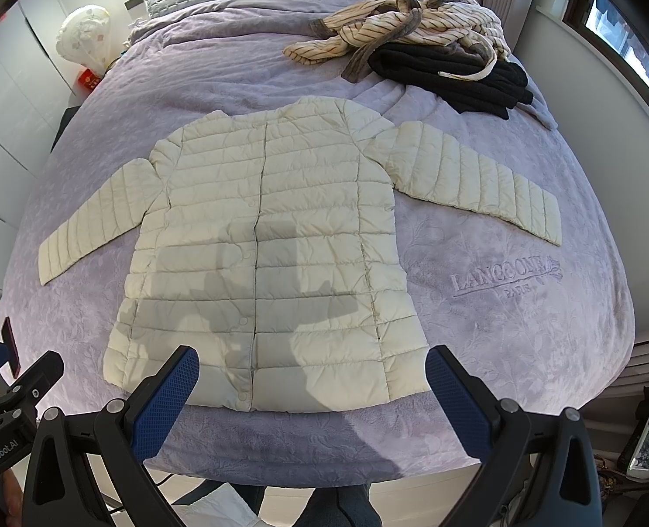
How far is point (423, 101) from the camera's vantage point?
470 millimetres

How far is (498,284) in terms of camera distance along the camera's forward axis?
1.105 ft

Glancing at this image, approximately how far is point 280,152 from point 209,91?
34.4cm

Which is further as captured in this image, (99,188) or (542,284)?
(99,188)

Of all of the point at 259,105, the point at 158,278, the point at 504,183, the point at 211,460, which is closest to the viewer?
the point at 211,460

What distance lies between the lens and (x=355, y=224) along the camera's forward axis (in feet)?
1.166

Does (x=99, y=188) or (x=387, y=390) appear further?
(x=99, y=188)

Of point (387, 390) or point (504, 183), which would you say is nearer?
point (387, 390)

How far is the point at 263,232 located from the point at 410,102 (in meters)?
0.405

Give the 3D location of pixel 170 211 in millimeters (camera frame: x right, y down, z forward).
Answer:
(-248, -86, 379)

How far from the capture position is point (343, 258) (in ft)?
1.116

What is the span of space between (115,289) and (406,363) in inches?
17.61

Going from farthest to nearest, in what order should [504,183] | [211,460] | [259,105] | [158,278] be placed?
[259,105], [504,183], [158,278], [211,460]

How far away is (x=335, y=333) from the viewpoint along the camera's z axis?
29.6 cm

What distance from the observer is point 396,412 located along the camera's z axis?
0.262 meters

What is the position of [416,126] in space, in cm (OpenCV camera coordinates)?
(15.9, -23.4, 39.9)

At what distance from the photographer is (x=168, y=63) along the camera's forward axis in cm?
68.9

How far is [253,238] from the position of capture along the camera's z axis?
0.352 m

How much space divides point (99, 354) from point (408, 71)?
808mm

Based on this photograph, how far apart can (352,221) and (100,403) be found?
474mm

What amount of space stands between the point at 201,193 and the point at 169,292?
171 millimetres

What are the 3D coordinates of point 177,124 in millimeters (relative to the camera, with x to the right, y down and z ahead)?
(-334, -325, 495)

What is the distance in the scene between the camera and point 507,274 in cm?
34.3
